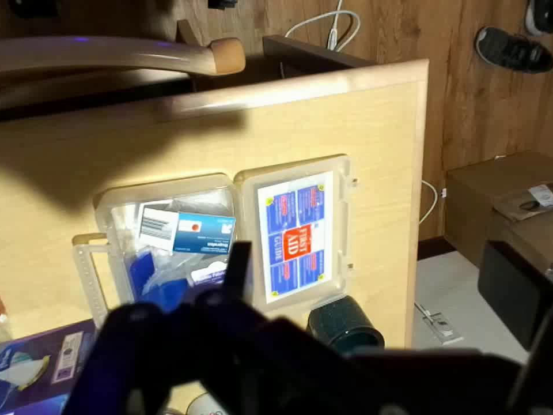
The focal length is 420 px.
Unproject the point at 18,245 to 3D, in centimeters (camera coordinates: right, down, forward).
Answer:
(-33.3, 4.9, 55.2)

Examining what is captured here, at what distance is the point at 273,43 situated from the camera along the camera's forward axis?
1140mm

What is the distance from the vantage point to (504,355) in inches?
49.33

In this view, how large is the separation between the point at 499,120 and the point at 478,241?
49.7 cm

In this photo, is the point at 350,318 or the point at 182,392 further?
the point at 182,392

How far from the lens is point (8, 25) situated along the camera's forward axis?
42.73 inches

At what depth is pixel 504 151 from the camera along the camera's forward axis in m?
1.752

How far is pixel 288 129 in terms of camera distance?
576mm

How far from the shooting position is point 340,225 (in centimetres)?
66.4

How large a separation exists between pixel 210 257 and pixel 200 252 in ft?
0.102

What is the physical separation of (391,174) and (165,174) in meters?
0.339

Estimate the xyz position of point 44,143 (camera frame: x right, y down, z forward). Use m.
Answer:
(-0.275, -0.076, 0.508)

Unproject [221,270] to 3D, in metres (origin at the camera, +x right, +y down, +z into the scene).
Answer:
(-0.073, 0.085, 0.567)

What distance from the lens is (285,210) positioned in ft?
1.988

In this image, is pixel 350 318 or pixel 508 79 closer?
pixel 350 318

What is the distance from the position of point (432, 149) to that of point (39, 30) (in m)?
1.364

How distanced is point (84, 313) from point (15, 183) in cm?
21.4

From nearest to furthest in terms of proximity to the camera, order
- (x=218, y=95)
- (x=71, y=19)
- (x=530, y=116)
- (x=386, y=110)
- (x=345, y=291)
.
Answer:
(x=218, y=95) → (x=386, y=110) → (x=345, y=291) → (x=71, y=19) → (x=530, y=116)

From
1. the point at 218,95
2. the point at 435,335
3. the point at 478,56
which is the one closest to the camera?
the point at 218,95

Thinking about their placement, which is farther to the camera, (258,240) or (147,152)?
(258,240)

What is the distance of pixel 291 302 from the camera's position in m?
0.693

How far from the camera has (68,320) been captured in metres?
0.618

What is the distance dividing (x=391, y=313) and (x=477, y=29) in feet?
3.886
